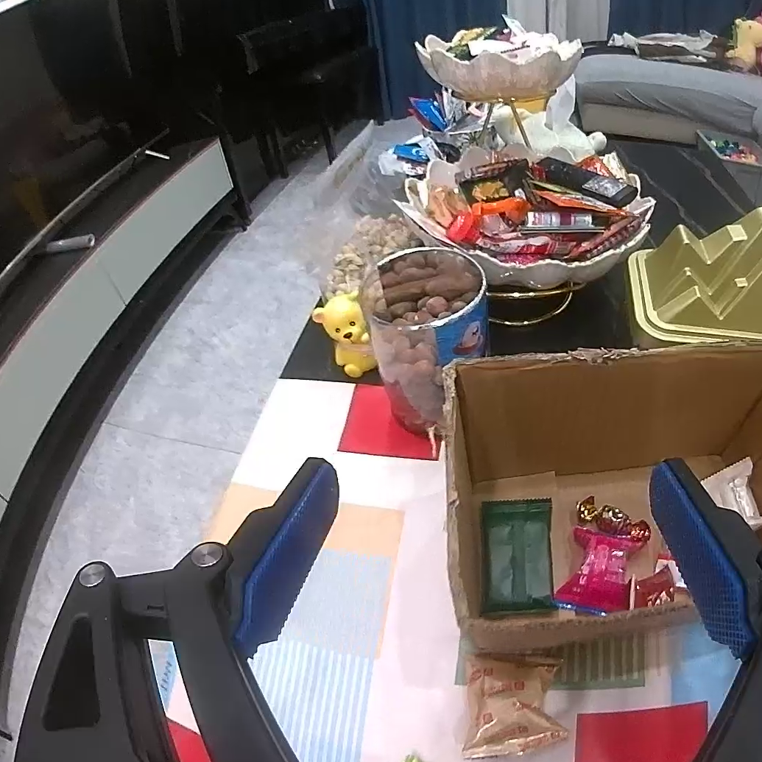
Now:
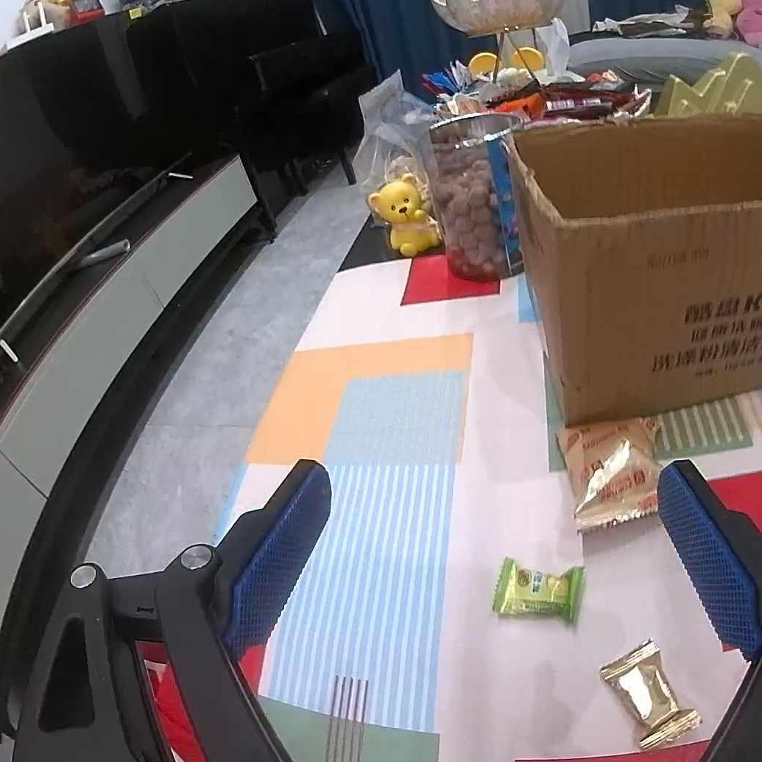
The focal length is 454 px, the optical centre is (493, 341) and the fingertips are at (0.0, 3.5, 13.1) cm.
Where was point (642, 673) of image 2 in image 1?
out of view
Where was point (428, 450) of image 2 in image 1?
[350, 641]
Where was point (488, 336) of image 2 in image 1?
[418, 519]
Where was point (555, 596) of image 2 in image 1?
out of view
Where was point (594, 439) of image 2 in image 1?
[491, 688]
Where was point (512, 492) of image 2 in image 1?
[421, 696]
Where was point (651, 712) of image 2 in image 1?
out of view
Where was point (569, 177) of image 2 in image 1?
[515, 413]
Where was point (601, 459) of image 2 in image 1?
[492, 713]
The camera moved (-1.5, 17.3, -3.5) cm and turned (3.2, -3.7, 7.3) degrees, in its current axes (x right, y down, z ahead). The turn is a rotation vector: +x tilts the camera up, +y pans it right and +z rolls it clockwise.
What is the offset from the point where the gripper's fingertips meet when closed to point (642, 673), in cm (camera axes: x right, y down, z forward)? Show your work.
Same point in image 1: out of view, so can't triangulate
Depth: about 16.2 cm
Right of the camera: about 7.0 cm
Down from the camera: about 15.5 cm
Offset = (right, down, depth) - fingertips = (7.0, 15.5, 16.2) - (0.0, 3.5, 13.1) = (7.0, 12.0, 3.1) cm
Between the fingers? no
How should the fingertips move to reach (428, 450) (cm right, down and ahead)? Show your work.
Same point in image 1: (350, 641)
Lens distortion: too large to triangulate
Depth: about 29.6 cm
Right of the camera: about -4.4 cm
Down from the camera: about 7.4 cm
Offset = (right, down, depth) - fingertips = (-4.4, 7.4, 29.6) - (0.0, 3.5, 13.1) = (-4.4, 3.9, 16.5) cm
Between the fingers? no
